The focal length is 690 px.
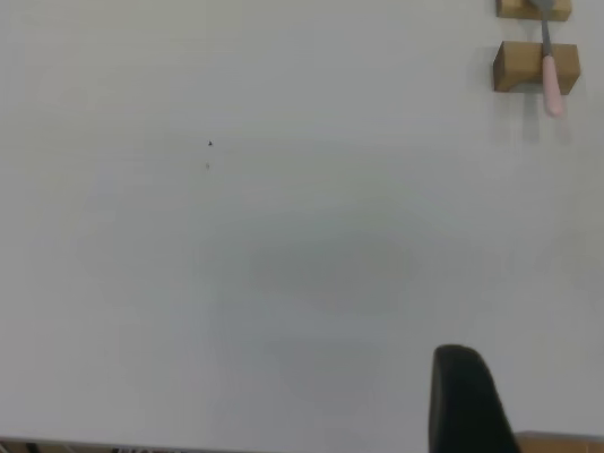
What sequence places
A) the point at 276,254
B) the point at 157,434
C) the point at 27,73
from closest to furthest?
1. the point at 157,434
2. the point at 276,254
3. the point at 27,73

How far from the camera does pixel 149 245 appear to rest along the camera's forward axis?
0.513 meters

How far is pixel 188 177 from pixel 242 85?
9.6 centimetres

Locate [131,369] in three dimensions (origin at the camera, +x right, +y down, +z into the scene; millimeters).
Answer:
(-115, 97, 472)

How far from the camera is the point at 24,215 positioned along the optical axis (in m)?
0.524

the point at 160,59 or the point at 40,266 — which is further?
the point at 160,59

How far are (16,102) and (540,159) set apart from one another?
1.378 feet

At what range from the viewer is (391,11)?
0.613 metres

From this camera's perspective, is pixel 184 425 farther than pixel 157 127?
No

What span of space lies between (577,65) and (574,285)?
0.590 feet

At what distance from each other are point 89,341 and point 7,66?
254 millimetres

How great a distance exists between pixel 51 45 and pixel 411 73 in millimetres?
302

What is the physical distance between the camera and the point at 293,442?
45.2 centimetres

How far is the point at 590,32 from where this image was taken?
23.80 inches

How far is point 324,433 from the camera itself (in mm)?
454

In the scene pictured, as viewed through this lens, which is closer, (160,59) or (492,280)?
(492,280)

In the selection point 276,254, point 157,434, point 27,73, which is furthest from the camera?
point 27,73

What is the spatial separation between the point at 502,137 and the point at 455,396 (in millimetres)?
485

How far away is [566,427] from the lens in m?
0.456

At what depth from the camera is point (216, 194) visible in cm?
53.2

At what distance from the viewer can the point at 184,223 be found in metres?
0.521

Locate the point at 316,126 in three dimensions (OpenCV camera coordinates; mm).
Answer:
(11, -81, 560)

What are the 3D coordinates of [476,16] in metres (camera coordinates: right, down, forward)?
(0.154, -0.185, 0.612)
